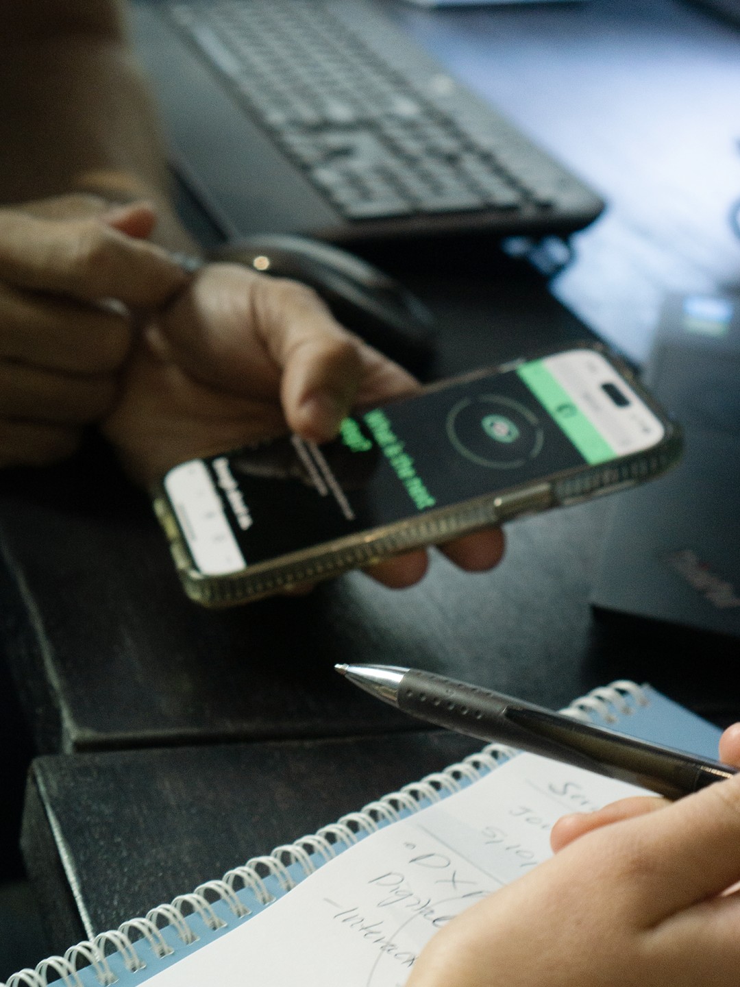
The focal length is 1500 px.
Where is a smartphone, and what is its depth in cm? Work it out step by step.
Position in the image: (414, 473)
Edge pixels: (170, 541), (655, 403)
Size in pixels = √((655 - 170)² + (541 - 403)²) = 504 px
Real size ≈ 14.2 cm
Depth = focal length · real size / size in pixels = 1500 · 14.2 / 504 = 42.3 cm
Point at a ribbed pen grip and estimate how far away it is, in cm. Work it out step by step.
Position in the image: (473, 713)
Edge pixels: (401, 683), (595, 766)
Size in pixels = √((595 - 401)² + (766 - 683)²) = 211 px
Real size ≈ 4.7 cm
Depth = focal length · real size / size in pixels = 1500 · 4.7 / 211 = 33.4 cm
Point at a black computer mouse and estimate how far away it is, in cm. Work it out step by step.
Position in the image: (347, 293)
Edge pixels: (241, 240), (432, 343)
Size in pixels = √((432 - 241)² + (343 - 240)²) = 217 px
Real size ≈ 7.2 cm
Depth = focal length · real size / size in pixels = 1500 · 7.2 / 217 = 49.8 cm
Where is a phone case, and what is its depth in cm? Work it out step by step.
Position in the image: (432, 519)
Edge pixels: (183, 587), (681, 432)
Size in pixels = √((681 - 183)² + (587 - 432)²) = 522 px
Real size ≈ 14.2 cm
Depth = focal length · real size / size in pixels = 1500 · 14.2 / 522 = 40.8 cm
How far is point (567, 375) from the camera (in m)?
0.448
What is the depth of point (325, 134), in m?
0.610
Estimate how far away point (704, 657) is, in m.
0.411
